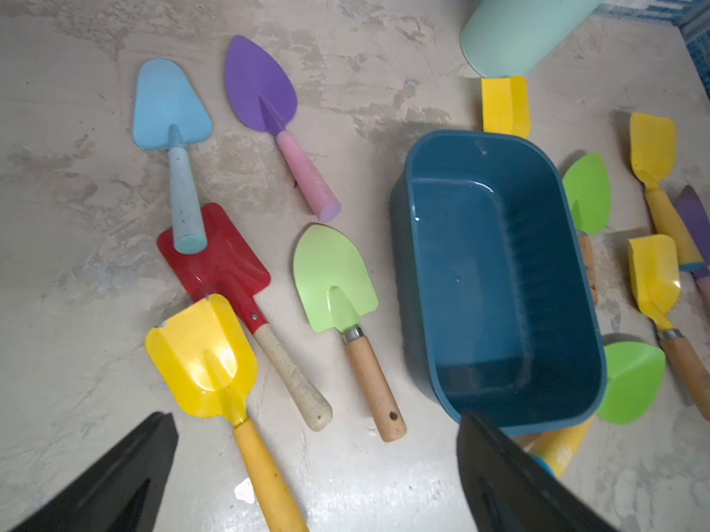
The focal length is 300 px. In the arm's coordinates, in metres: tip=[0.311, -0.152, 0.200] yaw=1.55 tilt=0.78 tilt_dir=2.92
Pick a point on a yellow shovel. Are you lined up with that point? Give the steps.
Yellow shovel: pixel (197, 346)
Going straight down, the gripper lands at: (279, 381)
Offset right in the picture: about -0.069 m
Offset up in the picture: about 0.028 m
Picture right, in the arm's axes = (cos(yaw), sin(yaw)) = (cos(1.55), sin(1.55)) = (0.021, 1.000)
Picture up, in the arm's axes = (-sin(yaw), cos(yaw)) = (-1.000, 0.021)
Move = offset right * picture right + offset up * picture up = -0.069 * (0.021, 1.000) + 0.028 * (-1.000, 0.021) = (-0.029, -0.068) m
Target = tip + move = (0.311, -0.152) + (-0.029, -0.068) = (0.282, -0.220) m
Distance to move = sqrt((-0.029)^2 + (-0.068)^2) = 0.074 m
Lined up (within 0.02 m)? 0.074 >= 0.02, so no
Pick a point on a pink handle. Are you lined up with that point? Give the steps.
Pink handle: pixel (324, 204)
Going straight down, the gripper lands at: (279, 381)
Offset right in the picture: about 0.034 m
Offset up in the picture: about 0.145 m
Picture right, in the arm's axes = (cos(yaw), sin(yaw)) = (cos(1.55), sin(1.55)) = (0.021, 1.000)
Picture up, in the arm's axes = (-sin(yaw), cos(yaw)) = (-1.000, 0.021)
Move = offset right * picture right + offset up * picture up = 0.034 * (0.021, 1.000) + 0.145 * (-1.000, 0.021) = (-0.144, 0.037) m
Target = tip + move = (0.311, -0.152) + (-0.144, 0.037) = (0.167, -0.115) m
Distance to move = sqrt((-0.144)^2 + 0.037^2) = 0.149 m
Lined up (within 0.02 m)? 0.149 >= 0.02, so no
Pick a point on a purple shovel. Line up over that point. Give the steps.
Purple shovel: pixel (259, 89)
Going straight down, the gripper lands at: (279, 381)
Offset right in the picture: about -0.032 m
Offset up in the picture: about 0.276 m
Picture right, in the arm's axes = (cos(yaw), sin(yaw)) = (cos(1.55), sin(1.55)) = (0.021, 1.000)
Picture up, in the arm's axes = (-sin(yaw), cos(yaw)) = (-1.000, 0.021)
Move = offset right * picture right + offset up * picture up = -0.032 * (0.021, 1.000) + 0.276 * (-1.000, 0.021) = (-0.277, -0.026) m
Target = tip + move = (0.311, -0.152) + (-0.277, -0.026) = (0.034, -0.178) m
Distance to move = sqrt((-0.277)^2 + (-0.026)^2) = 0.278 m
Already lined up (within 0.02 m)? 0.278 >= 0.02, so no
